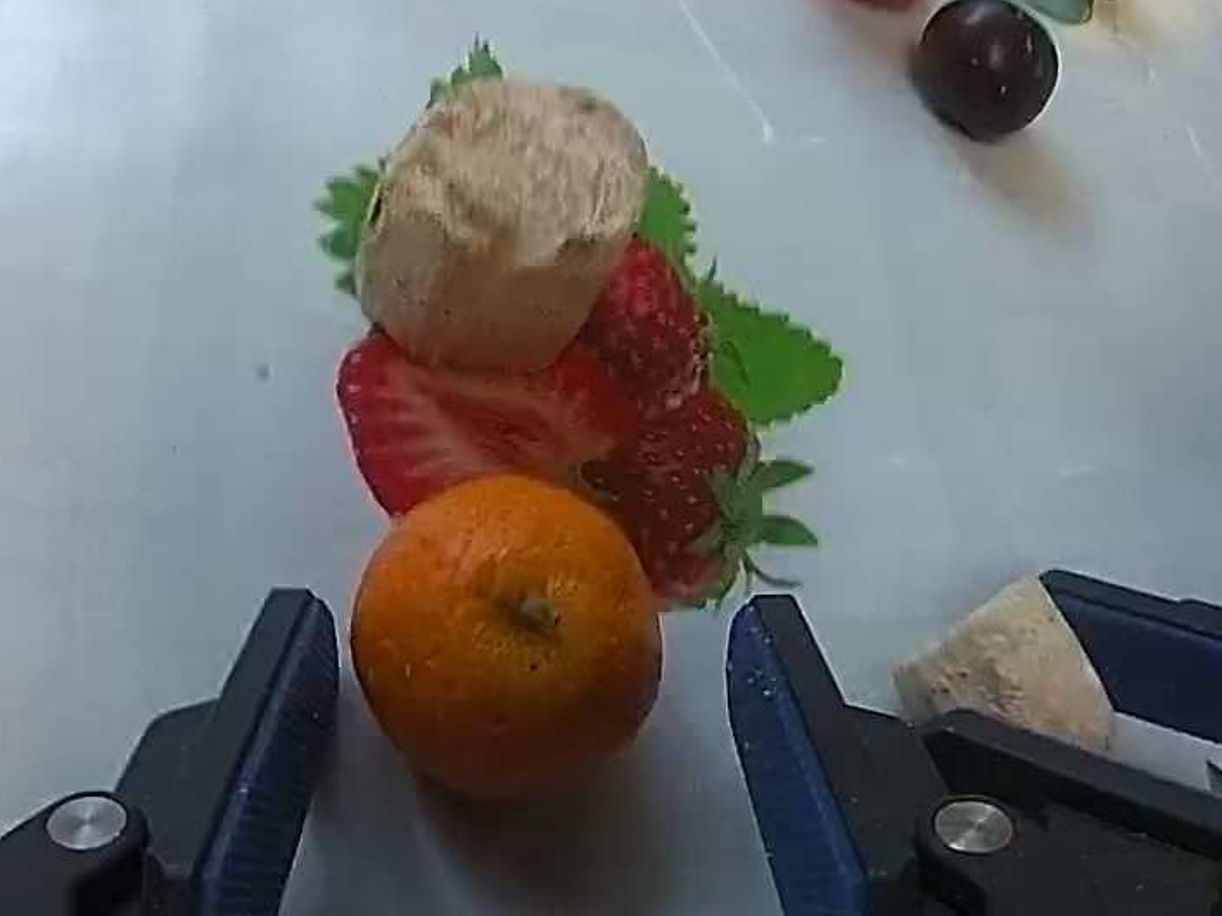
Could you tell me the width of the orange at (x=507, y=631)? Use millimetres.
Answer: 33 millimetres.
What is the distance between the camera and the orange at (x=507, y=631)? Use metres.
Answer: 0.10 metres.
